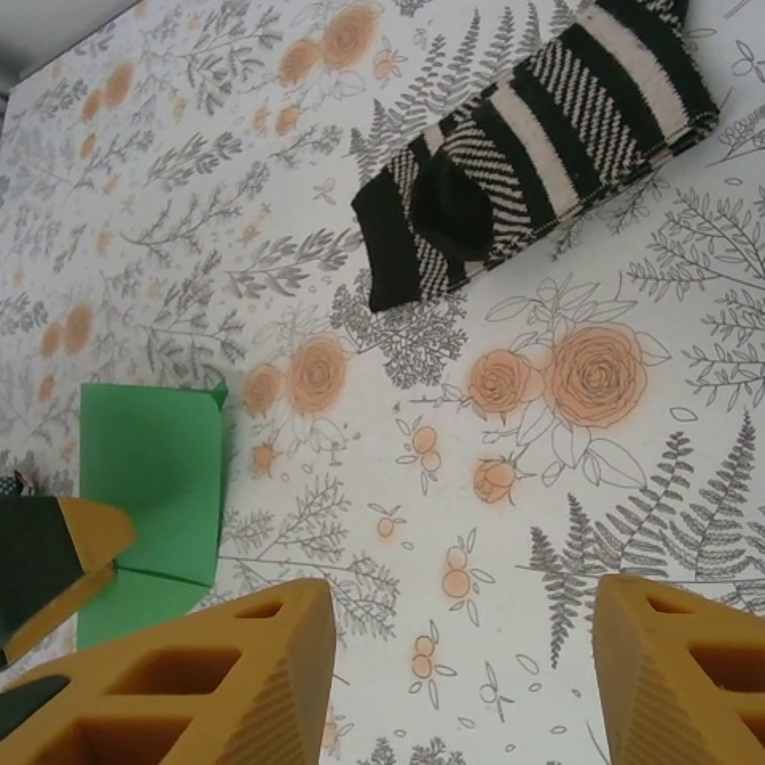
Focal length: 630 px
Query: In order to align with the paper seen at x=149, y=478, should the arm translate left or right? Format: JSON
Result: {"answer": "left"}
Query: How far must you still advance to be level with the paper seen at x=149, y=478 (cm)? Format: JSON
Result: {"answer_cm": 21.6}
